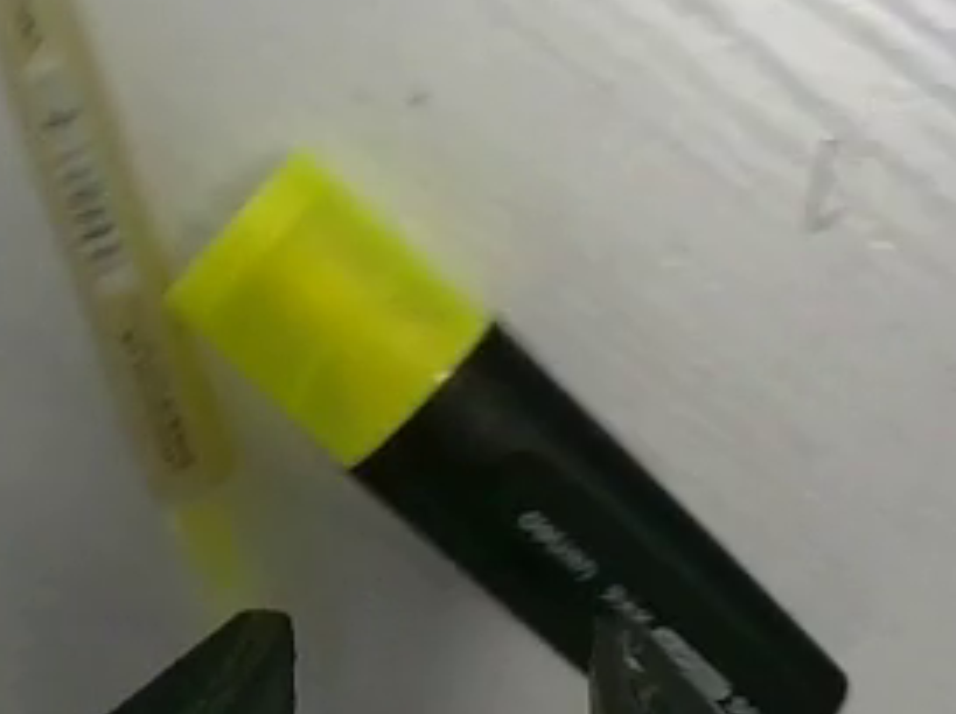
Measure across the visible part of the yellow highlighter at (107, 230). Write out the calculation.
Physical span ≈ 1.1 cm
Opposite edges: (60, 246), (146, 217)
Span in pixels = √((146 − 60)² + (246 − 217)²) = 91 px
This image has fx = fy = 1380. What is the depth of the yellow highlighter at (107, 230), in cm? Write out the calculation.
Depth = focal length × physical span / span in pixels = 1380 × 1.1 / 91 = 16.7 cm
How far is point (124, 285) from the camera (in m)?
0.170
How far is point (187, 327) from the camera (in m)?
0.177
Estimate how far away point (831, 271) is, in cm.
18.2
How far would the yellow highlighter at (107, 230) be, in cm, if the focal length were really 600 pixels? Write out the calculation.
Depth = focal length × physical span / span in pixels = 600 × 1.1 / 91 = 7.3 cm
